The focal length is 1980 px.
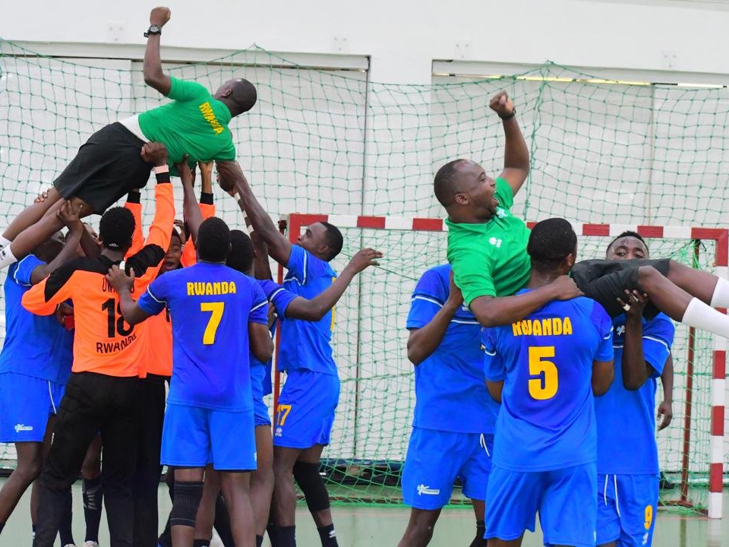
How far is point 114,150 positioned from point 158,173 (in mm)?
410

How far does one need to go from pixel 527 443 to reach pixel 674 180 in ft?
40.4

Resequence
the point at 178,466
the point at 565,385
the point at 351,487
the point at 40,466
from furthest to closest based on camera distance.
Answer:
the point at 351,487 → the point at 40,466 → the point at 178,466 → the point at 565,385

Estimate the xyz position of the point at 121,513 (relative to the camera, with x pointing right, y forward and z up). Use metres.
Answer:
(-1.40, 11.45, -1.38)

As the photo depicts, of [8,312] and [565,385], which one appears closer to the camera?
[565,385]

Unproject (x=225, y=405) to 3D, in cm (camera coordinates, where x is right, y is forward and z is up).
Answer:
(-71, 1018, -68)

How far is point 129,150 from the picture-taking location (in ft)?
38.6

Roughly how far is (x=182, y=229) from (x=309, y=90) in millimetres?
6389

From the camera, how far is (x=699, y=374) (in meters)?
18.7

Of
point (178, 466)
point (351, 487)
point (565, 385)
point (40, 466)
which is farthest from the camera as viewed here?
point (351, 487)

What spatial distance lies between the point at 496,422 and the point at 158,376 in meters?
2.96

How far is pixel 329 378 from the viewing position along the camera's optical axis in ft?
41.5

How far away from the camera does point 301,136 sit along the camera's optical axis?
19.8 metres

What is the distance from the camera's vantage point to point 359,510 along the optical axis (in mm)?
16735

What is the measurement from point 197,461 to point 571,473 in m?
2.65

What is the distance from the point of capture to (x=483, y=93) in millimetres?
19946

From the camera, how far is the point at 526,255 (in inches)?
366

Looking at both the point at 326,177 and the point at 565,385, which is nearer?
the point at 565,385

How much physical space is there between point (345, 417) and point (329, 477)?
0.88 metres

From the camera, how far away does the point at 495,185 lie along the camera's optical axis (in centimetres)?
988

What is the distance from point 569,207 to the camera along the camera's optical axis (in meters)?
20.2

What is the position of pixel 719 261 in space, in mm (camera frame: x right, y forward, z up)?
(3017, 16824, 100)

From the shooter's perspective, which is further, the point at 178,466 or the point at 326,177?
the point at 326,177
